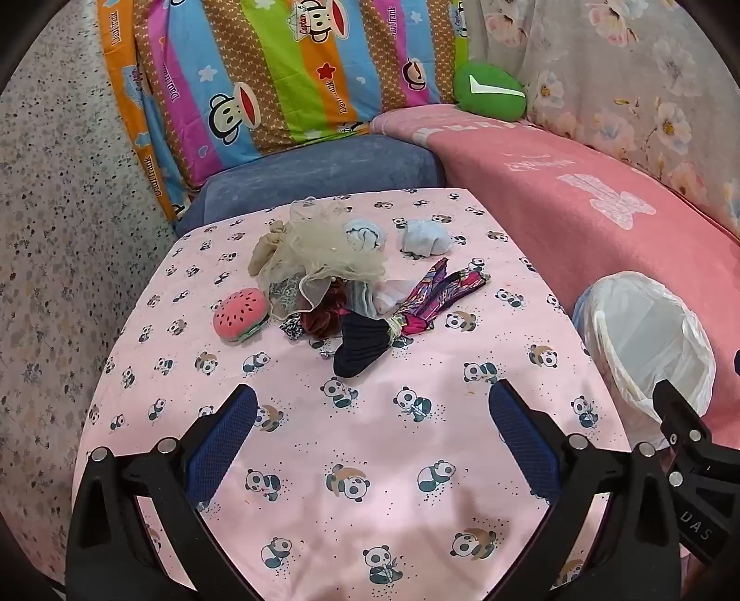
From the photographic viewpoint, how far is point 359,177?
74.6cm

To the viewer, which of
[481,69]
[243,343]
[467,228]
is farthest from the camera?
[481,69]

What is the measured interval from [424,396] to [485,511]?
0.122 meters

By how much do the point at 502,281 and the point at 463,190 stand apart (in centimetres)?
30.6

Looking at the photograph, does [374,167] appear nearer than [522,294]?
No

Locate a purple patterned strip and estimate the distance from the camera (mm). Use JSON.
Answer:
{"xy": [435, 296], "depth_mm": 309}

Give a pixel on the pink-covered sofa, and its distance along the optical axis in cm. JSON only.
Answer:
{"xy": [578, 222], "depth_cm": 42.2}

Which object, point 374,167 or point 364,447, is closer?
point 364,447

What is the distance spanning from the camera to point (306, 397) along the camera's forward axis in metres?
0.262

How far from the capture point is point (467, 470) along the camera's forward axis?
0.644 ft

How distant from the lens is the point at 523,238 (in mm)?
580

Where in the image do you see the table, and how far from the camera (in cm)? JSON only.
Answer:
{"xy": [324, 509], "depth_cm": 18.3}

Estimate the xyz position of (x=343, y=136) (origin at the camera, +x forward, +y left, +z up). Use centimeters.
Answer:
(101.7, 11.2, 66.7)

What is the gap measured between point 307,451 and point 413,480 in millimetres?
94

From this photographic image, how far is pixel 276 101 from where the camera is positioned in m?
0.780

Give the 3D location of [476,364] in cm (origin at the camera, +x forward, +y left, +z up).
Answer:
(26.8, -10.6, -6.5)

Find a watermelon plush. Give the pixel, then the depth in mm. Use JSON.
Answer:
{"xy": [238, 314], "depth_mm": 305}

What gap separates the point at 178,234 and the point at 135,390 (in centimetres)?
79.9

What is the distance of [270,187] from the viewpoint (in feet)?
2.214

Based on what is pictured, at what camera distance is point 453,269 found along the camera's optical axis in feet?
1.226

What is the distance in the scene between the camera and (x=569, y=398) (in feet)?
0.731
